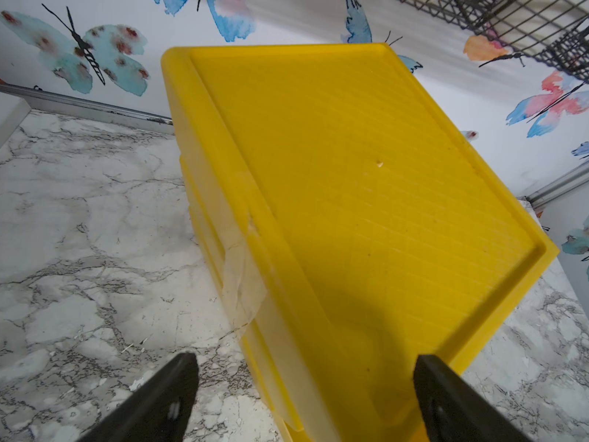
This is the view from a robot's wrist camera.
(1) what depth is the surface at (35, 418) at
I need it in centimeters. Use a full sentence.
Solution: The distance between the lens and the surface at (35, 418) is 22.2 cm.
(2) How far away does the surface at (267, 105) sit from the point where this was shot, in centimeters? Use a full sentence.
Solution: The distance between the lens and the surface at (267, 105) is 14.3 cm.
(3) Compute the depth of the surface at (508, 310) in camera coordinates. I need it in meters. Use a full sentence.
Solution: The depth of the surface at (508, 310) is 0.126 m.
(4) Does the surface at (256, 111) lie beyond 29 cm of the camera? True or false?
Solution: false
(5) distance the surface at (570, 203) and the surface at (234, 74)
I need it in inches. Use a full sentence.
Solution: As the crow flies, the surface at (570, 203) to the surface at (234, 74) is 30.4 in.
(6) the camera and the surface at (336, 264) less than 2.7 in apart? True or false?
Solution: false
